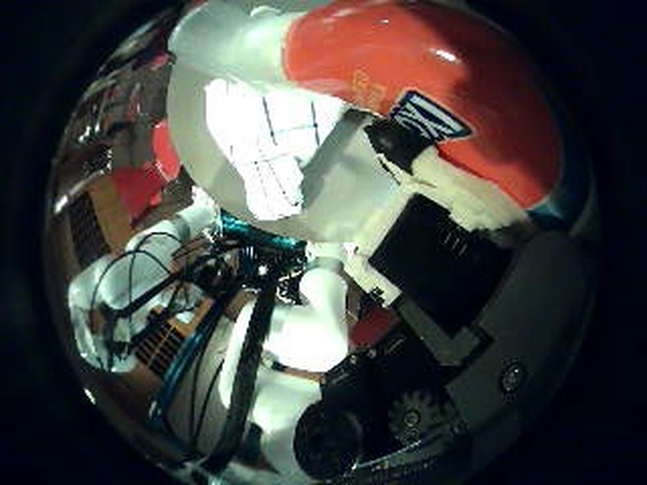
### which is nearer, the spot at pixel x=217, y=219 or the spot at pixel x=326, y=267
The spot at pixel x=326, y=267

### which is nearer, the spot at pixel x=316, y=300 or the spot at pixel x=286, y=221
The spot at pixel x=316, y=300

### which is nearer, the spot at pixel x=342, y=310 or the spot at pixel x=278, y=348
The spot at pixel x=278, y=348

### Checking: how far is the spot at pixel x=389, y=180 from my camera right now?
27.8 centimetres

